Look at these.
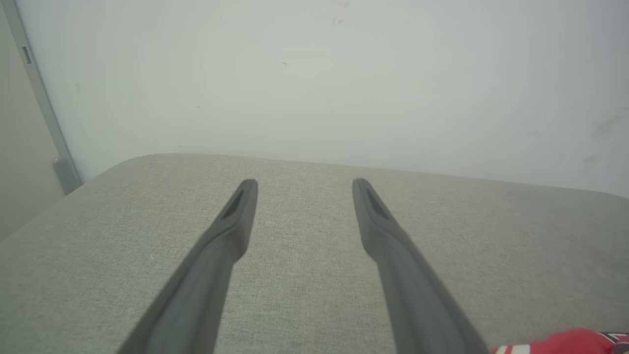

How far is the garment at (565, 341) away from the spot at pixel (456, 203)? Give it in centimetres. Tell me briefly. Just about 21.8 centimeters.
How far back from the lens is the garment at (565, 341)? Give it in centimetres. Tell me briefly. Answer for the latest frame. That's 17.1 centimeters.
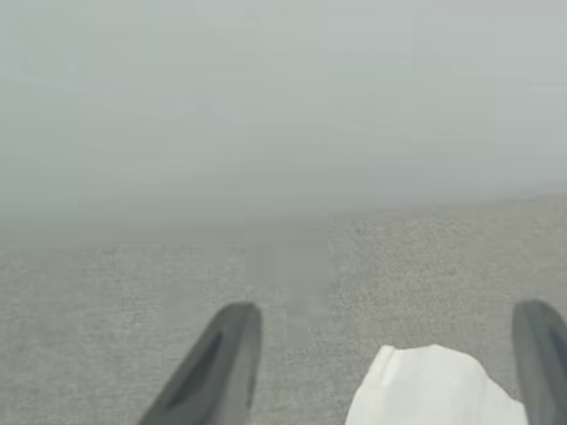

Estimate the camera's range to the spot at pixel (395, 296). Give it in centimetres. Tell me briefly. About 31.7 centimeters from the camera.
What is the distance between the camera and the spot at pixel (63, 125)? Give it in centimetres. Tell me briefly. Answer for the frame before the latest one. 65.3 centimeters from the camera.
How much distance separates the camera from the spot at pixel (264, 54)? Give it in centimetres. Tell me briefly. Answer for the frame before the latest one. Close to 54.6 centimeters.
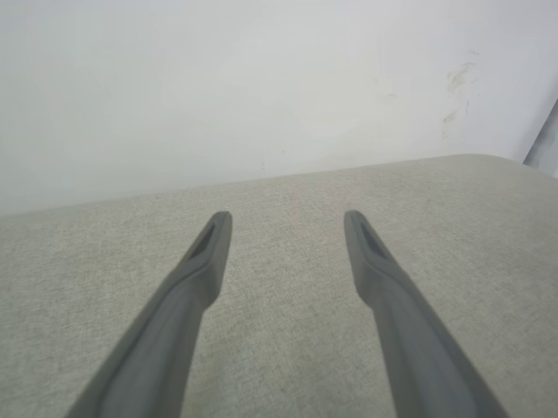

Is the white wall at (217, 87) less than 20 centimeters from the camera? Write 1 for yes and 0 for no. 0
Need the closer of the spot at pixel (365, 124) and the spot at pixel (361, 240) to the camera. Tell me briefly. The spot at pixel (361, 240) sits closer.
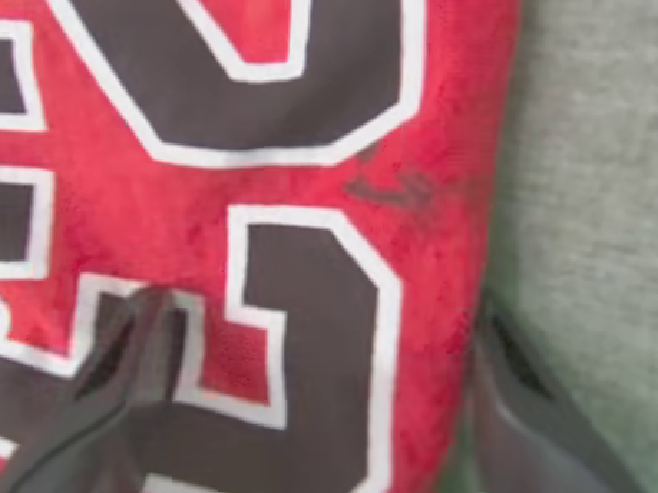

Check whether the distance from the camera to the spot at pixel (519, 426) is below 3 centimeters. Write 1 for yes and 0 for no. 0
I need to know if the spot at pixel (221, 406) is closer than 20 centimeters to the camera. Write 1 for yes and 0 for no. 1
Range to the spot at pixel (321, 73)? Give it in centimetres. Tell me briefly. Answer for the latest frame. Somewhere near 9.3 centimeters.
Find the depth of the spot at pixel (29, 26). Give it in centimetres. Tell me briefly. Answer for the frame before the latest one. I'd estimate 31.7 centimeters.
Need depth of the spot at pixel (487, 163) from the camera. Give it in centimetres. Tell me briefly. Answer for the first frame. Estimated at 64.5 centimeters.
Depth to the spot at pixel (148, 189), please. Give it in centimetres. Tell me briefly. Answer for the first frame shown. Looks like 35.3 centimeters.
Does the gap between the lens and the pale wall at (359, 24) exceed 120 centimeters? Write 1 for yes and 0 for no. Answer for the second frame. 0
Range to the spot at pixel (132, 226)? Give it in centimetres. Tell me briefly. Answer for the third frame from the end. It's 54.6 centimeters away.
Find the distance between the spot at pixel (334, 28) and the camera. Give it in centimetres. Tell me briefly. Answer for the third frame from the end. Its depth is about 46.6 centimeters.
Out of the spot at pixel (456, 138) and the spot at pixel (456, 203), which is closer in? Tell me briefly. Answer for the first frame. the spot at pixel (456, 203)
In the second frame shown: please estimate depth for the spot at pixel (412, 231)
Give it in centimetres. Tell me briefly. 36.6 centimeters or so.
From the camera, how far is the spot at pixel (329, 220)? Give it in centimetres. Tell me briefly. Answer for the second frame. I'd say 37.7 centimeters.
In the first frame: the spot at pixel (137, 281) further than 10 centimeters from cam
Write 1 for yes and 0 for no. 1
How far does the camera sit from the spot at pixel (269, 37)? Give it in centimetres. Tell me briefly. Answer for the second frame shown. Around 46.8 centimeters.
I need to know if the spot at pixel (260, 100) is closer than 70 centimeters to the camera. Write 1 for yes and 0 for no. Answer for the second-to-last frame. 1
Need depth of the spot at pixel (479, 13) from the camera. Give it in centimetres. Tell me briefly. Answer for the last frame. Roughly 8.9 centimeters from the viewpoint.
